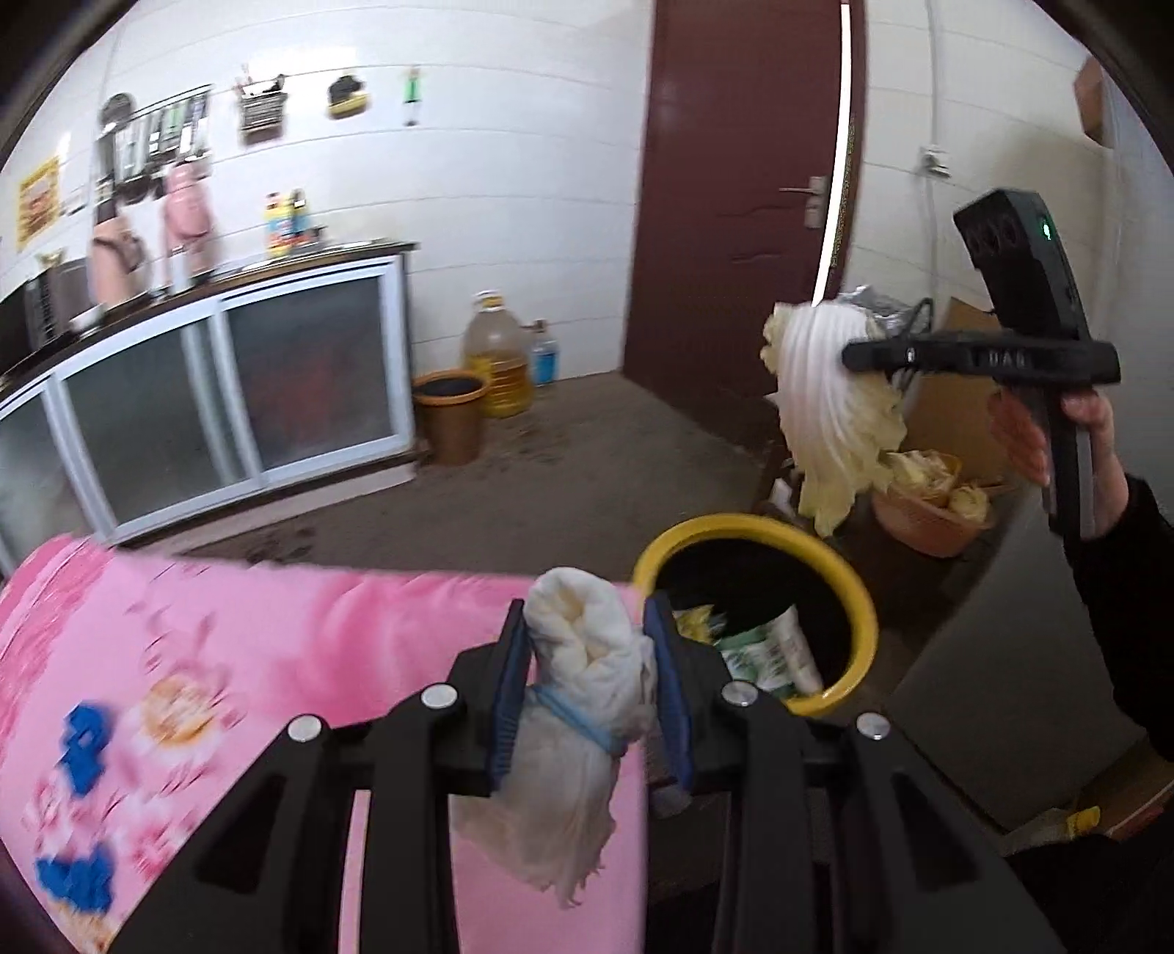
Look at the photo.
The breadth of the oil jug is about 26.3 centimeters.
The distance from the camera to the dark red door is 130.6 centimeters.
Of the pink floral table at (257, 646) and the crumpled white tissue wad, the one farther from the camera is the pink floral table.
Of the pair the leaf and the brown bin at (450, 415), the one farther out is the brown bin.
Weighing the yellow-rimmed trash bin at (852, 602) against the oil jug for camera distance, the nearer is the yellow-rimmed trash bin.
